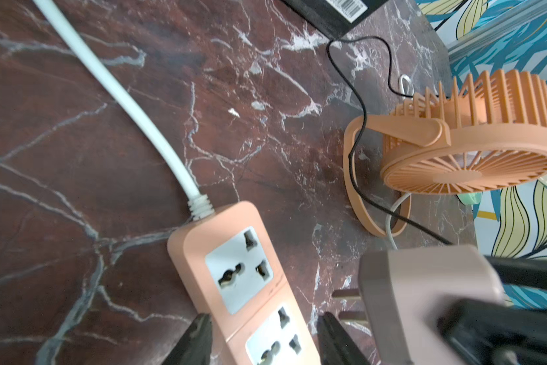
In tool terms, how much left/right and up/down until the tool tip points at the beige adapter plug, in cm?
right by 6.0 centimetres and up by 1.9 centimetres

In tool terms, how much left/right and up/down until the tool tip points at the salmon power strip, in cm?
left by 3.4 centimetres and up by 2.0 centimetres

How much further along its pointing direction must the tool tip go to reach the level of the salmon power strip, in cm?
2.7 centimetres

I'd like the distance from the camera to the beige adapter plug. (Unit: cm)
8.2 centimetres

